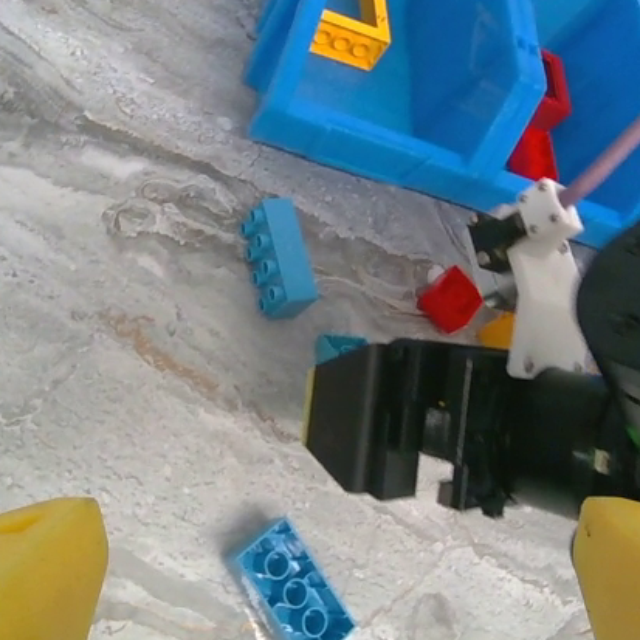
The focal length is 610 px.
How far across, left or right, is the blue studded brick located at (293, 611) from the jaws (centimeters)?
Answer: 2.1 cm left
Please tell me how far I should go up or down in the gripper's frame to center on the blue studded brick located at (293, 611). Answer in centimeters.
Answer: 18.2 cm down
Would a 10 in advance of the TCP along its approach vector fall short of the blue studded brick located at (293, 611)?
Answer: no
